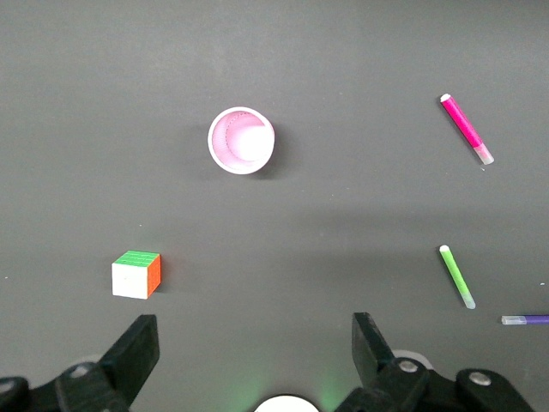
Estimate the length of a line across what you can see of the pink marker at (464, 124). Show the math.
True size ≈ 13.4 cm
Edges: (443, 95), (491, 162)
Size in pixels = √((491 − 443)² + (162 − 95)²) = 82 px
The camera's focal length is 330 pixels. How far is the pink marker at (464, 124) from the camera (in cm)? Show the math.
Depth = focal length × true size / size in pixels = 330 × 13.4 / 82 = 53.9 cm
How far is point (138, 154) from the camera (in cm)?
56.2
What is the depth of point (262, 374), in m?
0.66
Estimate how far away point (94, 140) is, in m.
0.56
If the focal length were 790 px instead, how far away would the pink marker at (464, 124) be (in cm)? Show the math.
Depth = focal length × true size / size in pixels = 790 × 13.4 / 82 = 129.1 cm
